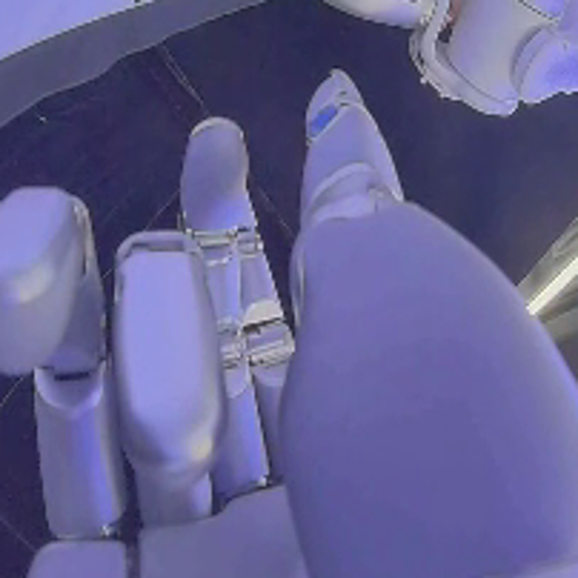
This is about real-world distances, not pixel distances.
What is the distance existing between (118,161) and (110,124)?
7.8 cm

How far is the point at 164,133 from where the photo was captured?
94.8 centimetres

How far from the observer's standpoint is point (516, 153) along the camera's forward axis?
3.580 feet

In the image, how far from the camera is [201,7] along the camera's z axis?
0.42m

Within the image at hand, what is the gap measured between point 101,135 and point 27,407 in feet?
1.65

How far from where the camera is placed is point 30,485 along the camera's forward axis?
2.001 feet

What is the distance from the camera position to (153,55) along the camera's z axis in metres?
0.94

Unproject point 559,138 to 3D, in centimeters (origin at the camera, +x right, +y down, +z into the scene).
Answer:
(91.5, -40.4, 105.6)

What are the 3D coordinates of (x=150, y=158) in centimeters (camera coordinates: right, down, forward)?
(-35.1, -25.4, 91.2)

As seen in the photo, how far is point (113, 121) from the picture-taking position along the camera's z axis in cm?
84.8

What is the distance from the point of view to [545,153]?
1.08 meters

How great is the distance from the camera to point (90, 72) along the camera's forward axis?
1.062ft

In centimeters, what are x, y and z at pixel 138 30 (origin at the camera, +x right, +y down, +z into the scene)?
(-15.7, -20.4, 34.0)

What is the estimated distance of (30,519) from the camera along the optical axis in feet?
1.93

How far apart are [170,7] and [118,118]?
0.59 metres
